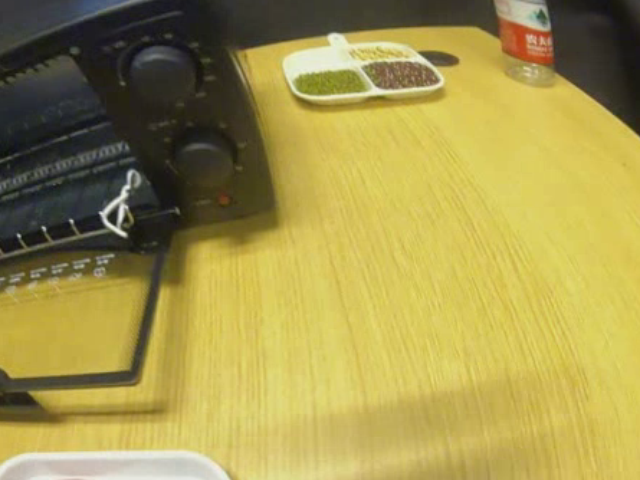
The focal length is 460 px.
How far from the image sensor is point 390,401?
0.211m

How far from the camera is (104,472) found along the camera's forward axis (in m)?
0.182

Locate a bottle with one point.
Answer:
(519,10)

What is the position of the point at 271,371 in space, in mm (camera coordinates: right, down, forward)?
(-24, 77, 230)

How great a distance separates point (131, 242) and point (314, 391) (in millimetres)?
154

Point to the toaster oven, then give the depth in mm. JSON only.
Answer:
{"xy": [187, 104], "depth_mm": 240}

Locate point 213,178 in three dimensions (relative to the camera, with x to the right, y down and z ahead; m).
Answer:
(-0.060, -0.042, 0.267)

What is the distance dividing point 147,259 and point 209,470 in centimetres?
15.6

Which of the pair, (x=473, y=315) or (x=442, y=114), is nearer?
(x=473, y=315)

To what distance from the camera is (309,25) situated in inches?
24.67

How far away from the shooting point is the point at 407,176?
34.5 cm

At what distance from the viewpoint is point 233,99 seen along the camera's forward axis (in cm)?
24.4

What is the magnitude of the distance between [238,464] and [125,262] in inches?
6.44

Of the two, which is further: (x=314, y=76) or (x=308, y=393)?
(x=314, y=76)

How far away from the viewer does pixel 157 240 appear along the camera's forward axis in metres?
0.282

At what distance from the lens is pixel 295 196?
0.341m

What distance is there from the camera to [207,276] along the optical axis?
0.289 meters

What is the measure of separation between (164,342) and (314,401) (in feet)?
0.323
